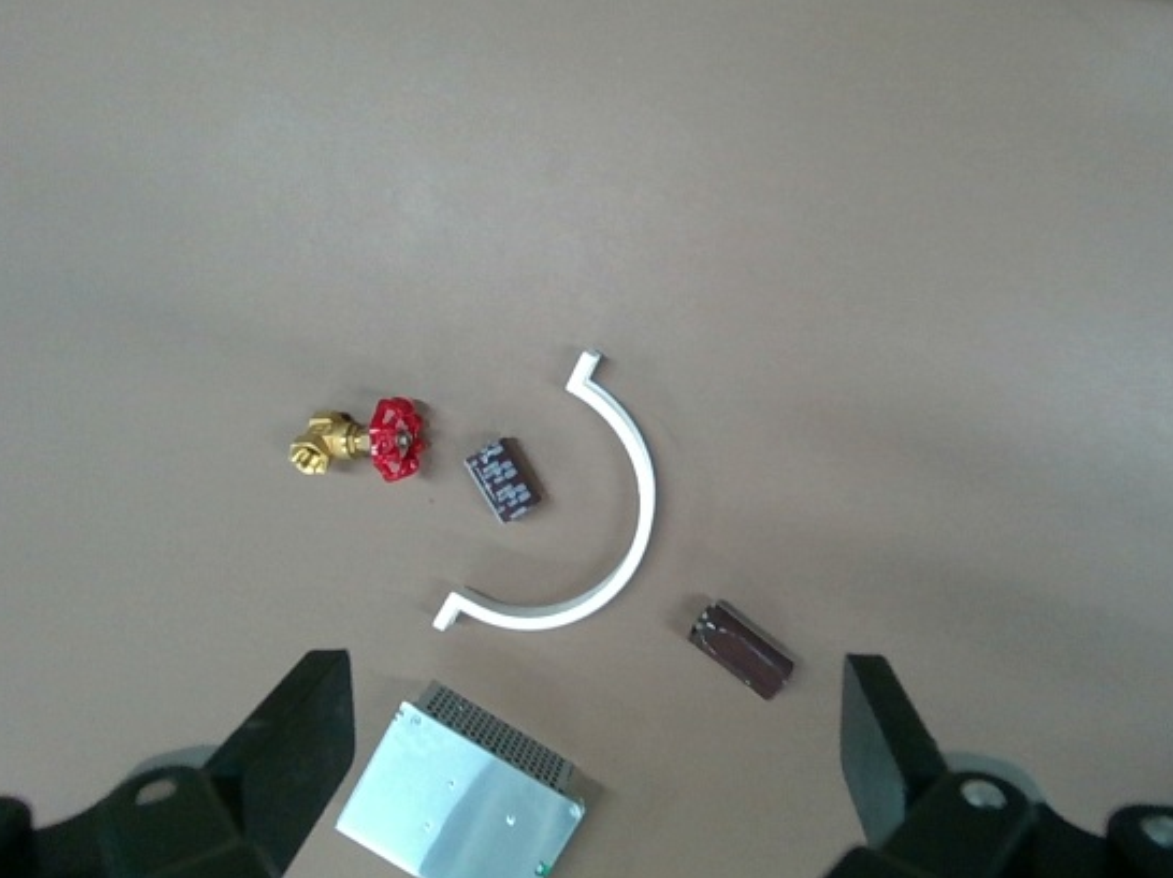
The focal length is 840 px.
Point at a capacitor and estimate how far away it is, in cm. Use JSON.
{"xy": [505, 479], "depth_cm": 50.4}
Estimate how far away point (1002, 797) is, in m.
0.103
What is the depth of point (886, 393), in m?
0.509
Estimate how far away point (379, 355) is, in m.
0.531
